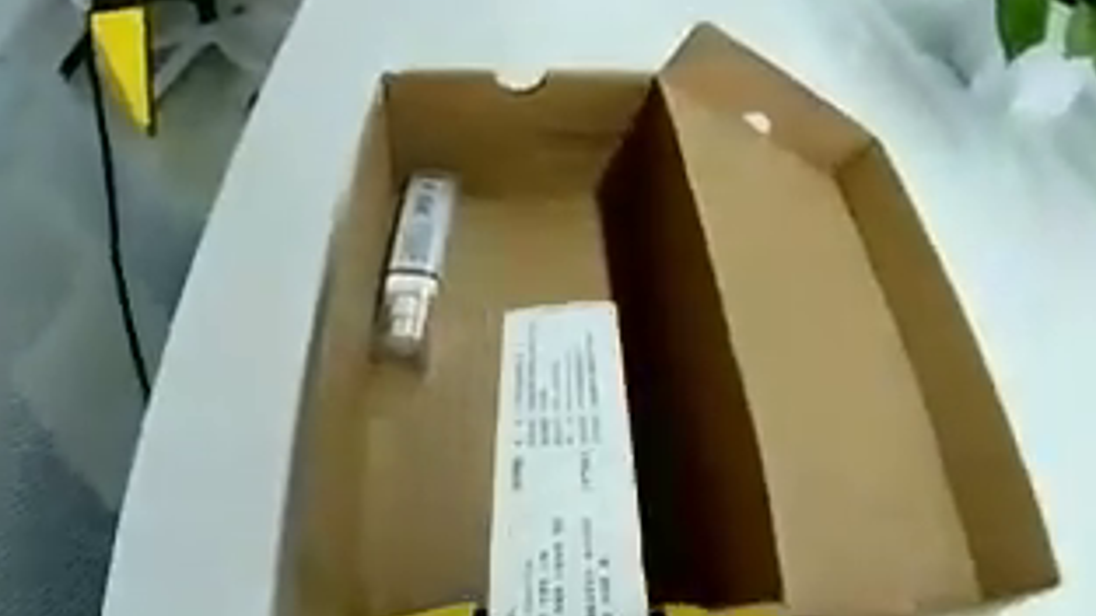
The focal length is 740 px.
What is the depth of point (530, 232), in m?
0.43
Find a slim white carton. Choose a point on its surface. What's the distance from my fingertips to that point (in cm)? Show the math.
Where the fingertips would meet: at (632, 589), depth ≈ 12.8 cm
Slim white carton: at (562, 547), depth ≈ 12.3 cm
Ahead = object depth - fingertip depth = 12.3 - 12.8 = -0.5 cm
Right of the fingertips ≈ -1.3 cm
Down from the fingertips ≈ -1.0 cm
Total distance = √(ahead² + right² + down²) = √((-0.5)² + (-1.3)² + (-1.0)²) = 1.7 cm
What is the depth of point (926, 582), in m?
0.26
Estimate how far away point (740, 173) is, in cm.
37.6
